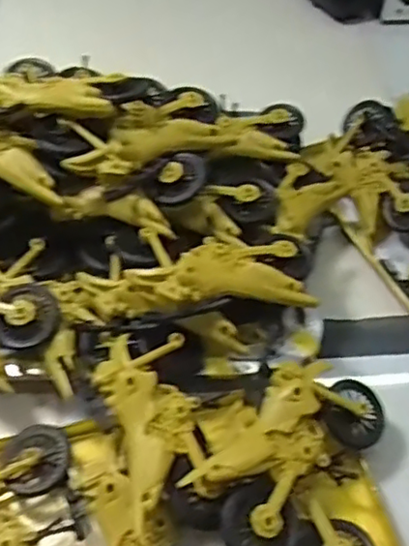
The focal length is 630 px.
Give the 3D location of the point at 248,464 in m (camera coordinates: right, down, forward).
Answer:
(0.022, 0.092, 0.302)

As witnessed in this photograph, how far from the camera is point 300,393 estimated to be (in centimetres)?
32.8

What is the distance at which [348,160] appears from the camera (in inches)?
18.58

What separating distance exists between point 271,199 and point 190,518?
20.6 centimetres

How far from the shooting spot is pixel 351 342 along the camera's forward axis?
0.413 m

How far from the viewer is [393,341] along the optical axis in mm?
411

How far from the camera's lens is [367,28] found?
663mm

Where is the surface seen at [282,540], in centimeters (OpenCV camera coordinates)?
(3.7, 12.6, 29.5)

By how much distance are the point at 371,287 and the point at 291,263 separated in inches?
3.42

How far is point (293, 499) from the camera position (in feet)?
1.056

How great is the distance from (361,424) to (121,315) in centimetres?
14.9

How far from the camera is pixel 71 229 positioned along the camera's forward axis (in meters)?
0.407

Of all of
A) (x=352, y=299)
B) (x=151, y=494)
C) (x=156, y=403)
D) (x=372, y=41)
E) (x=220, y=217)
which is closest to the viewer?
(x=151, y=494)

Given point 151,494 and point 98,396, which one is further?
point 98,396

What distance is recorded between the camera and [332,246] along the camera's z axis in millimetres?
463

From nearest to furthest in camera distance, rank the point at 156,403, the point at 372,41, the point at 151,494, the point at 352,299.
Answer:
the point at 151,494 → the point at 156,403 → the point at 352,299 → the point at 372,41

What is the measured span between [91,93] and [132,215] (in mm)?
75

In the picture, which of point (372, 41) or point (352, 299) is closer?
point (352, 299)

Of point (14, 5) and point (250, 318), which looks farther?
point (14, 5)

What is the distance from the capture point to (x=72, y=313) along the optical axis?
376mm

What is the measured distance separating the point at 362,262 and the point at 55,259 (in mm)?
212

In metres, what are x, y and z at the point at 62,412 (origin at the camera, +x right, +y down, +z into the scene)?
(-0.084, 0.083, 0.380)

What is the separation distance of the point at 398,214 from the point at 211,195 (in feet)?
0.456
